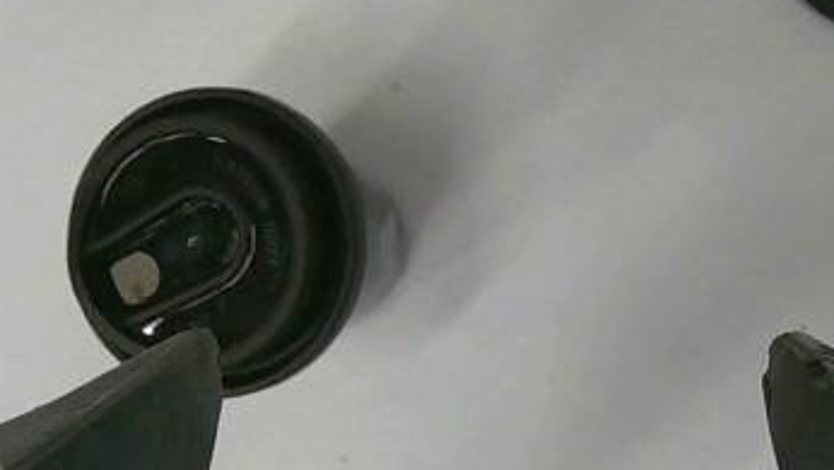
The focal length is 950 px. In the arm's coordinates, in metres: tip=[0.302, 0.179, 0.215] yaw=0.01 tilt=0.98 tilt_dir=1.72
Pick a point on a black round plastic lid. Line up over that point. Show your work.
Black round plastic lid: pixel (215, 215)
Spot straight below the gripper: (607, 332)
Offset right in the picture ≈ -0.097 m
Offset up in the picture ≈ 0.034 m
Picture right, in the arm's axes = (cos(yaw), sin(yaw)) = (cos(0.01), sin(0.01)) = (1.000, 0.010)
Picture up, in the arm's axes = (-sin(yaw), cos(yaw)) = (-0.010, 1.000)
Move = offset right × picture right + offset up × picture up = -0.097 × (1.000, 0.010) + 0.034 × (-0.010, 1.000) = (-0.097, 0.033) m
New position = tip + move = (0.302, 0.179) + (-0.097, 0.033) = (0.205, 0.212) m
Length of the move = √((-0.097)² + 0.033²) = 0.102 m
Lined up to begin with (within 0.02 m)? 0.102 ≥ 0.02, so no
